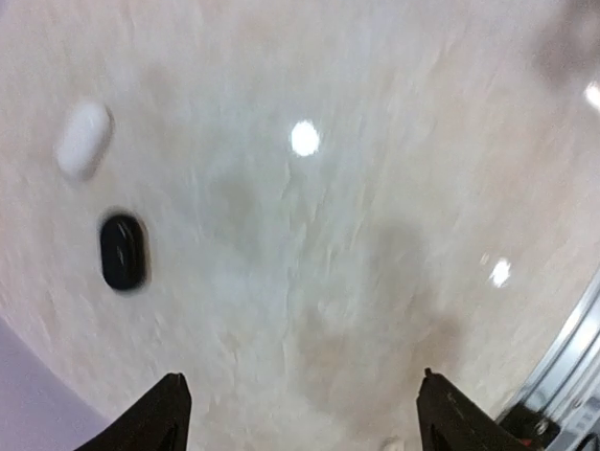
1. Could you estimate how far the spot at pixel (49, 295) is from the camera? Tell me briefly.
Estimated at 304 mm.
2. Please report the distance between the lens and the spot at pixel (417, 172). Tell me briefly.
Maybe 248 mm.
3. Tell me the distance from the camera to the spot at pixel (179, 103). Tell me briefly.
266 mm.
